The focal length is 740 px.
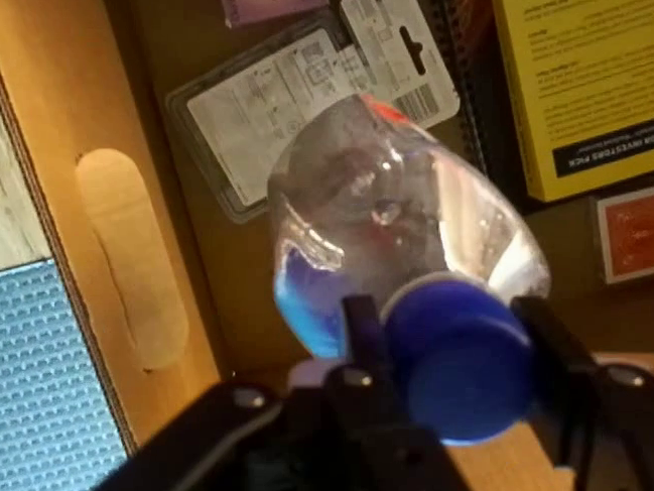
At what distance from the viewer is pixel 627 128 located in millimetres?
489

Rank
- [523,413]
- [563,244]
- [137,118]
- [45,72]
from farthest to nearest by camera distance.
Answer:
[563,244], [137,118], [45,72], [523,413]

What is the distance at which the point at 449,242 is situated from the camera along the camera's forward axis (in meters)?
0.185

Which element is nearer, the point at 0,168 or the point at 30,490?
the point at 0,168

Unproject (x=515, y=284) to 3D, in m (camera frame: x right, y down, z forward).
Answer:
(0.048, 0.010, 0.188)

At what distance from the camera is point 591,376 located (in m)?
0.130

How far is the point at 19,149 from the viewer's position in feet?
0.846

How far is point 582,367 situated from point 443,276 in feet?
0.133

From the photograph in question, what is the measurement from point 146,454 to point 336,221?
10.9 centimetres

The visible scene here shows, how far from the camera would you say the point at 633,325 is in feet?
1.660

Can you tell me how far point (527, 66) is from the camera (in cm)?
47.6

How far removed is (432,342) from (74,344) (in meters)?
1.451

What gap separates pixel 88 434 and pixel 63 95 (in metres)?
1.364

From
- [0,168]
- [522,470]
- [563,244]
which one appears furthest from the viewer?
[0,168]

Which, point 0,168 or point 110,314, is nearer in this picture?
point 110,314

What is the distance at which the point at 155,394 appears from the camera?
0.343m

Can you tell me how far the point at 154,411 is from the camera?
33.1 cm

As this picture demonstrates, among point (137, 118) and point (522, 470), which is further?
point (137, 118)

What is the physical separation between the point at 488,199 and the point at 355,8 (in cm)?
30.9

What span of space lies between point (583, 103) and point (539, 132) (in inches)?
1.29

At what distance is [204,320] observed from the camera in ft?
1.646

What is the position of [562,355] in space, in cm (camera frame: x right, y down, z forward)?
(4.5, 2.1, 14.0)

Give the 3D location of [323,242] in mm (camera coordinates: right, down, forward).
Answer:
(-1, -1, 204)
